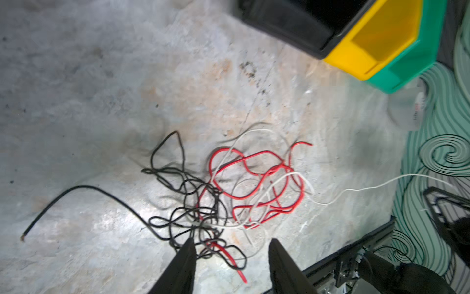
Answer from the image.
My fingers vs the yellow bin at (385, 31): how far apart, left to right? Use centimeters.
I'd say 22.3 centimeters to the right.
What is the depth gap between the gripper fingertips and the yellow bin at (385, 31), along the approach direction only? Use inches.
I'd say 8.6 inches.
